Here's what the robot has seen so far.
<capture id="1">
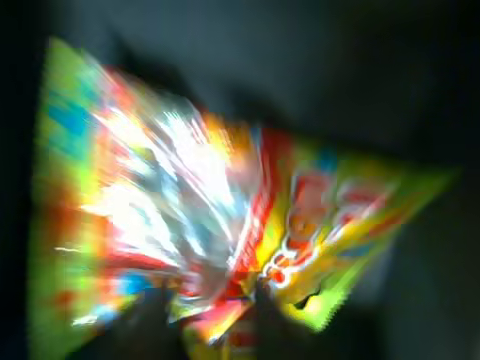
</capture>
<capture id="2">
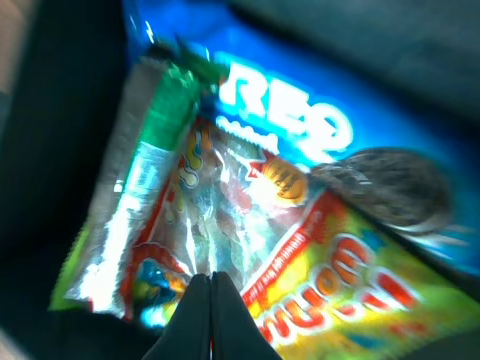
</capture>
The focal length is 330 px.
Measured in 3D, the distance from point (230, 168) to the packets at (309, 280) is 5.9 cm.
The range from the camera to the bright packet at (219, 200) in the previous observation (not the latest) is 14.9 cm.
